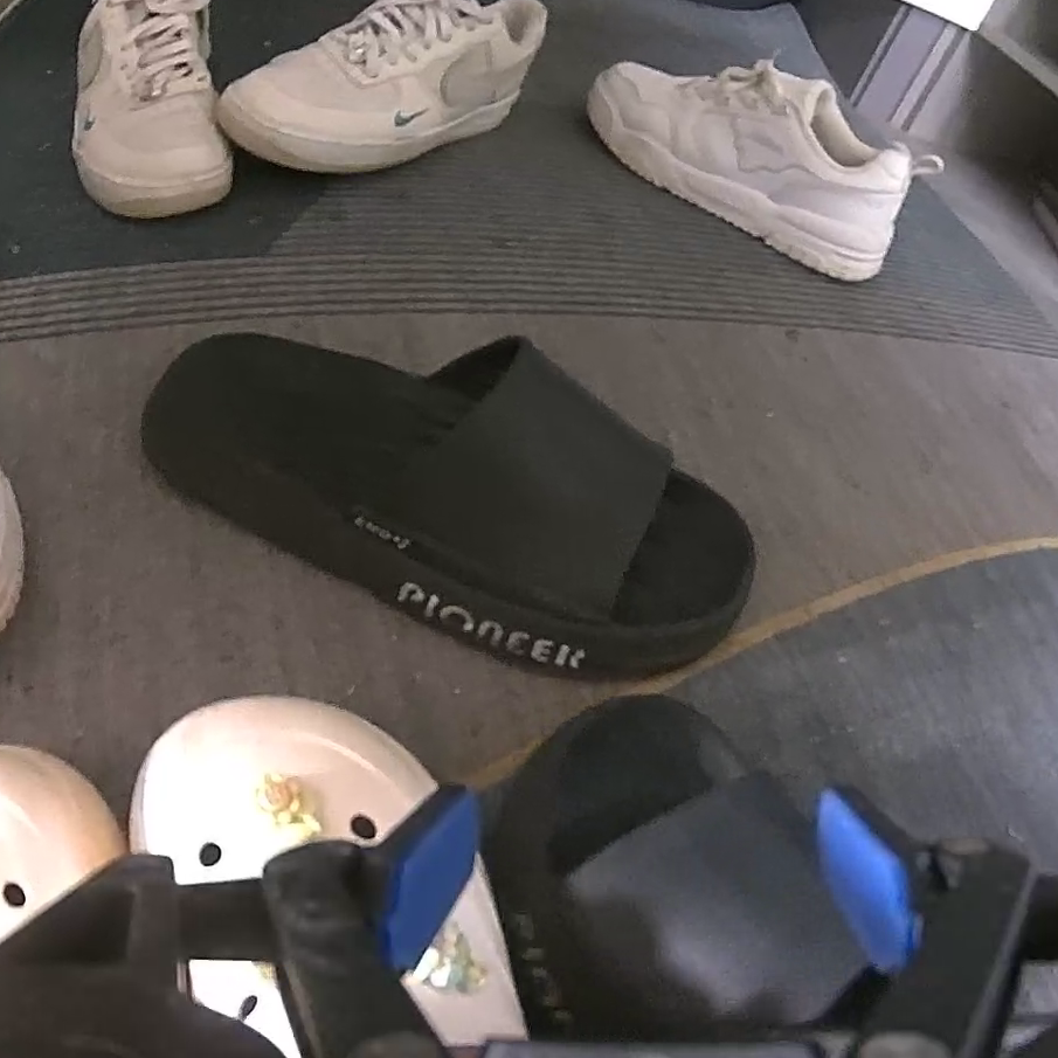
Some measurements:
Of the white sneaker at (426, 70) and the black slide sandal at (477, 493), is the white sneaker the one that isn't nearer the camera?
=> Yes
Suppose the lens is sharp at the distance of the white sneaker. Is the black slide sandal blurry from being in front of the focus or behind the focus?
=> In front of the focus
